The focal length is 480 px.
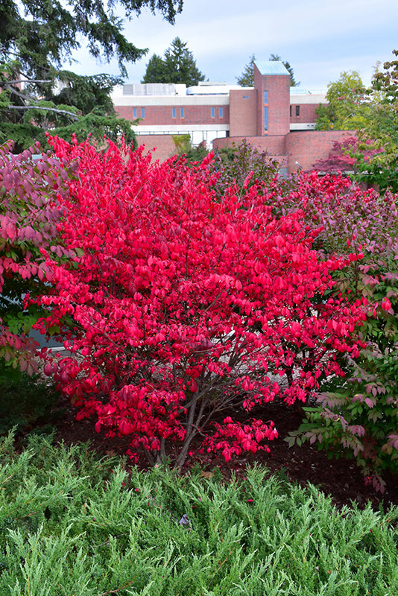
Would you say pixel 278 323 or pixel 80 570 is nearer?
pixel 80 570

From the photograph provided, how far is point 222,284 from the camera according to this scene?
337 centimetres

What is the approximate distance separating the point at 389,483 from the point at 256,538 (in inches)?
72.6

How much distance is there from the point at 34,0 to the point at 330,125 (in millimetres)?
37407

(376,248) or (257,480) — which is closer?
(257,480)

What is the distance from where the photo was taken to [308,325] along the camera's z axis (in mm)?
3646

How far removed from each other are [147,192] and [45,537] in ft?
7.94

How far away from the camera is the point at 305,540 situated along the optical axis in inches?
97.8

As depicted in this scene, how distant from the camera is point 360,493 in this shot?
396cm

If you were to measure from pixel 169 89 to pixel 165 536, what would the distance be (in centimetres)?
5751

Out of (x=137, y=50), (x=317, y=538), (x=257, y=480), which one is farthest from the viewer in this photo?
(x=137, y=50)

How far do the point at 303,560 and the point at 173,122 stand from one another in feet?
176

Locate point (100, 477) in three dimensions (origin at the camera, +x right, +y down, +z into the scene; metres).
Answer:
(-0.68, 1.23, 3.31)

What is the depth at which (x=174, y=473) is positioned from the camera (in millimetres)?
3500

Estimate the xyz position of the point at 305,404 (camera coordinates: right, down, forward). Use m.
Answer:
(1.19, 1.20, 5.39)

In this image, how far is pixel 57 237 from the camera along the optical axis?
13.2 feet

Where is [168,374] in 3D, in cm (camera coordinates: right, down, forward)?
(-24, 58, 368)

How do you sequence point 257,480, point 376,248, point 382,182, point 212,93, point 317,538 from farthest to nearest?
point 212,93 → point 382,182 → point 376,248 → point 257,480 → point 317,538

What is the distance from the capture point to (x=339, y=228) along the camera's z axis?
4477 millimetres

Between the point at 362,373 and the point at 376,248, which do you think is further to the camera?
the point at 376,248

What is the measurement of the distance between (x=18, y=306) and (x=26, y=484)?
1873 mm

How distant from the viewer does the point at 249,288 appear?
3506 millimetres

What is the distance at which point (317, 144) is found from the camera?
34.0m
